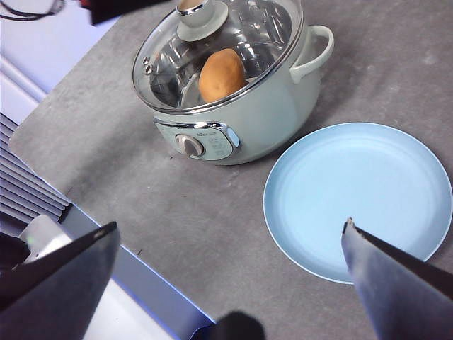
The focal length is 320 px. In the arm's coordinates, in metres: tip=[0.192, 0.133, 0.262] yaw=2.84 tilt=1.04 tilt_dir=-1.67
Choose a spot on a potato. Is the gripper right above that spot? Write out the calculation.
Potato: at (219, 74)
Where the gripper would land: (309, 333)
Gap right in the picture ≈ -0.064 m
Gap up in the picture ≈ 0.301 m
Picture right, in the arm's axes = (cos(yaw), sin(yaw)) = (cos(2.84), sin(2.84)) = (-0.955, 0.297)
Picture up, in the arm's axes = (-sin(yaw), cos(yaw)) = (-0.297, -0.955)
Move = gap right × picture right + gap up × picture up = -0.064 × (-0.955, 0.297) + 0.301 × (-0.297, -0.955) = (-0.028, -0.306) m
New position = tip + move = (0.192, 0.133) + (-0.028, -0.306) = (0.164, -0.173) m
Distance to move = √((-0.028)² + (-0.306)²) = 0.307 m
Lined up (within 0.02 m)? 0.307 ≥ 0.02, so no
